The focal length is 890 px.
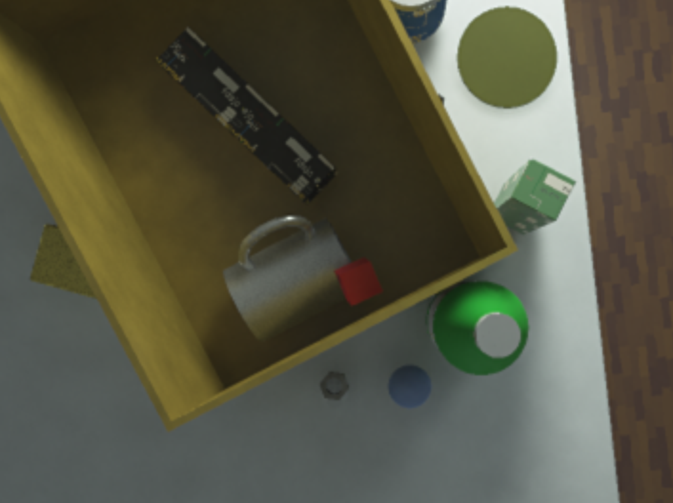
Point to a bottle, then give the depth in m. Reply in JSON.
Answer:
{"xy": [487, 332], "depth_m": 0.594}

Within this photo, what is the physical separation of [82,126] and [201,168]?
119 millimetres

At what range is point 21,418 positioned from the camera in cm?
91.7

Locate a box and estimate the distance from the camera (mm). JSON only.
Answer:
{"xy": [532, 197], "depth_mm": 714}

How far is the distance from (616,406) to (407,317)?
90.1 centimetres

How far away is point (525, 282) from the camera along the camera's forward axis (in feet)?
2.922

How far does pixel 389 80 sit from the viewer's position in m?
0.899

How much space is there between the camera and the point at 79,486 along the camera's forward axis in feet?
2.988

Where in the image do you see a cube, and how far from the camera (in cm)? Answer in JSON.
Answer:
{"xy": [359, 281], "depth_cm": 79.7}

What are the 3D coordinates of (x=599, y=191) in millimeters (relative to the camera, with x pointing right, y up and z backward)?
(496, 114, -1658)

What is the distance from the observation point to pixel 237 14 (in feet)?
3.012

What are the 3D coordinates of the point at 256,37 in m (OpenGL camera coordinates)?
(-0.078, 0.212, -0.916)

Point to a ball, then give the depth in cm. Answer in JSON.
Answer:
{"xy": [408, 385], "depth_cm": 85.2}

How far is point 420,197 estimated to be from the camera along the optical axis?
898mm

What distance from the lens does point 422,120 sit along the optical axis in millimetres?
804

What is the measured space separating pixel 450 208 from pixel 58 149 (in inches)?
14.44

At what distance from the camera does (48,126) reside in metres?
0.793
